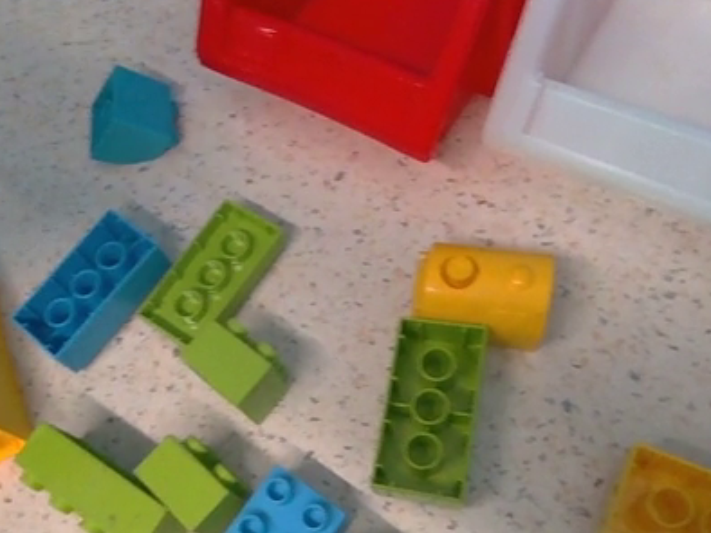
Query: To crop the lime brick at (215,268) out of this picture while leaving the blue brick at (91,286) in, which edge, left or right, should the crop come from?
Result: Right
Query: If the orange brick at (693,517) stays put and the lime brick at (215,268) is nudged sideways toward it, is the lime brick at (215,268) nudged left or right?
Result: Right
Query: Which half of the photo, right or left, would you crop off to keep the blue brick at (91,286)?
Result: Right
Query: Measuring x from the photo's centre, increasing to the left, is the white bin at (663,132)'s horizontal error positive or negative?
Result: Negative
